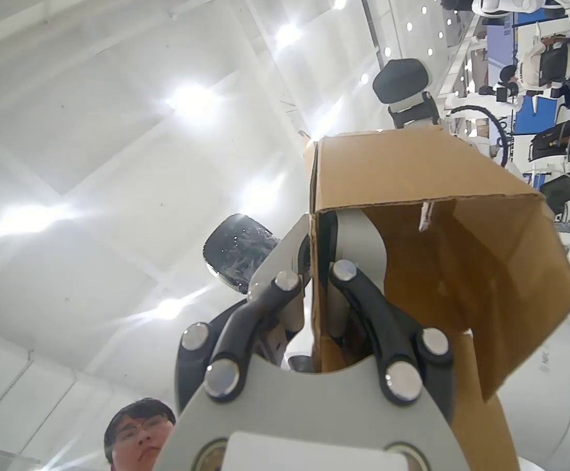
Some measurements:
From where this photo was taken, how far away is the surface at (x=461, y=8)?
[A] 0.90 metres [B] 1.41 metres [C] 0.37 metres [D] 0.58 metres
B
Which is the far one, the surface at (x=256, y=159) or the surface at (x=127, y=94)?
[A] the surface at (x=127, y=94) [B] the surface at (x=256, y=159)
B
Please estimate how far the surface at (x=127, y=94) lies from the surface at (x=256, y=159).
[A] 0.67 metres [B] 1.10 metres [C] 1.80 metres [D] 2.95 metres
C
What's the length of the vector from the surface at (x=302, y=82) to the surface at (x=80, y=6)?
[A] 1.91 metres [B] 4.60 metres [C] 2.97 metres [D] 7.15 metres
C
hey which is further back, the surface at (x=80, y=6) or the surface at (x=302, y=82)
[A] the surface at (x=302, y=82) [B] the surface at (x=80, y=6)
A
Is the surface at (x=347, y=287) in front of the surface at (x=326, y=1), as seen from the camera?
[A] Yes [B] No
A
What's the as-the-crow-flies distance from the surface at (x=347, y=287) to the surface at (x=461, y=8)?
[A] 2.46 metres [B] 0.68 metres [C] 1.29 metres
A
